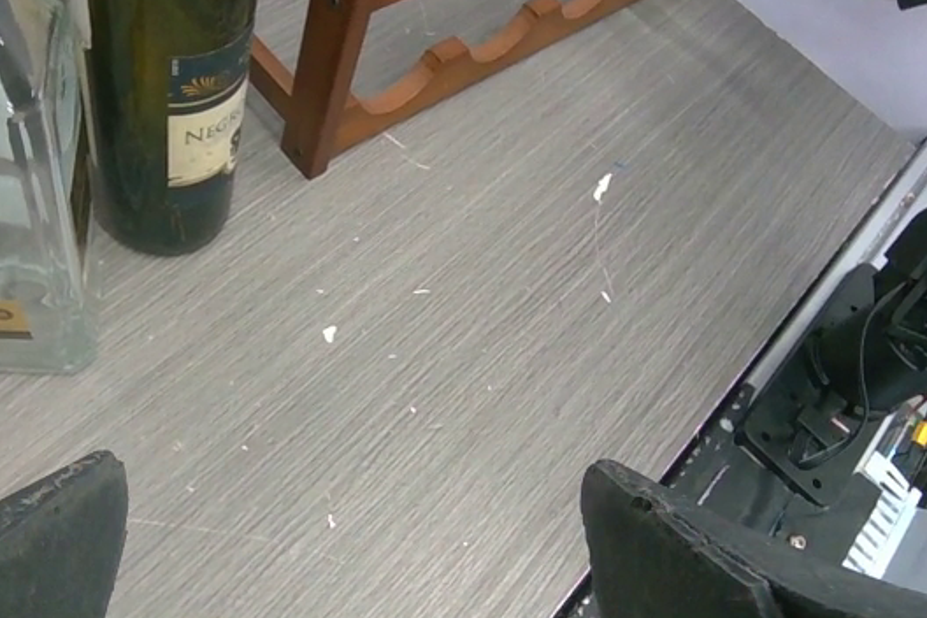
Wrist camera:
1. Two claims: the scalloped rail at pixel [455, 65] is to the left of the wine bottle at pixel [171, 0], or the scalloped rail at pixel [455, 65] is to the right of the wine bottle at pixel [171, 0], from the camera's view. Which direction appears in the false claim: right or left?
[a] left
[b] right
a
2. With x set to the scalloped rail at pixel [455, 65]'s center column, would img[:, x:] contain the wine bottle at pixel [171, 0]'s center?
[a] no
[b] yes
a
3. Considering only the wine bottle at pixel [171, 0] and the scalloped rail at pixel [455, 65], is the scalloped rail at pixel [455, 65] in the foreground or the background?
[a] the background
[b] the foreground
a
